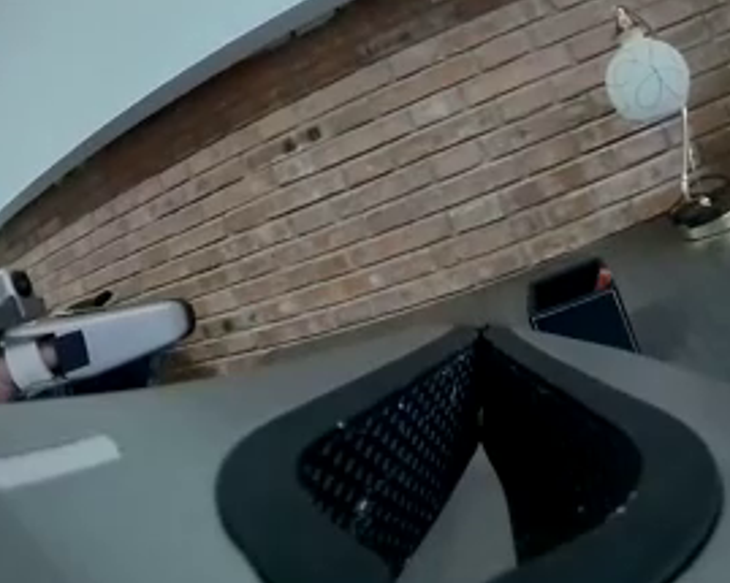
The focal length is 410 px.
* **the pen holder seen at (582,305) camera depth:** 13.7 inches
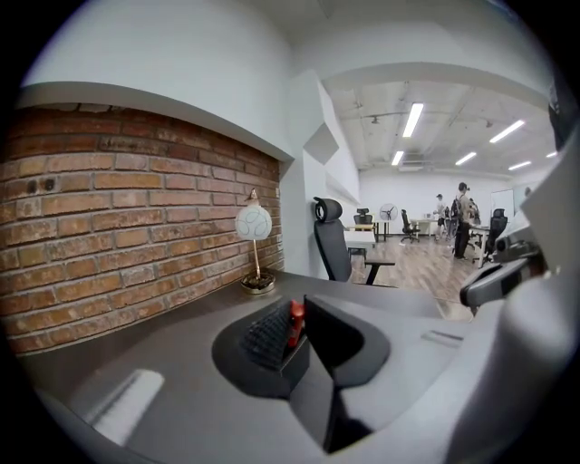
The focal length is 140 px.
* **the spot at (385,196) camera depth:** 182.2 inches
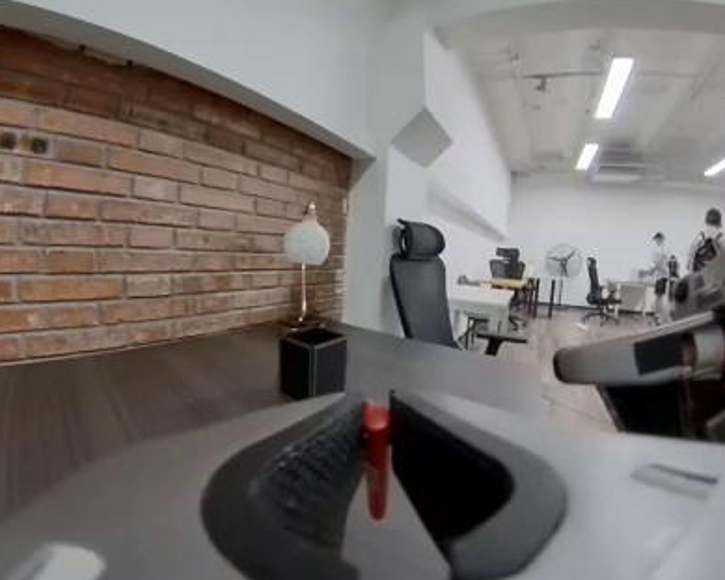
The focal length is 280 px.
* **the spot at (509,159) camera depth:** 187.8 inches
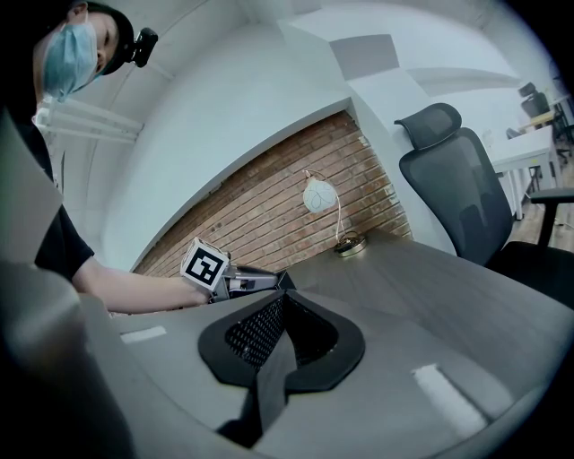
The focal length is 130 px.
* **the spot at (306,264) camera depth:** 27.4 inches
